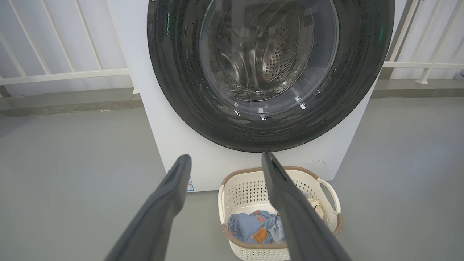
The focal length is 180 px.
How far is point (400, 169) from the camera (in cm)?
68.6
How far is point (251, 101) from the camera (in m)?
0.48
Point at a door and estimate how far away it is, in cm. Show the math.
Pixel: (174, 72)
Endpoints: (156, 76), (377, 76)
Apparent size = 377 - 156 = 221 px
Physical size ~ 46.3 cm
Distance from the camera = focal length * physical size / apparent size = 180 * 46.3 / 221 = 37.7 cm
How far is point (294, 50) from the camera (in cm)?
41.8
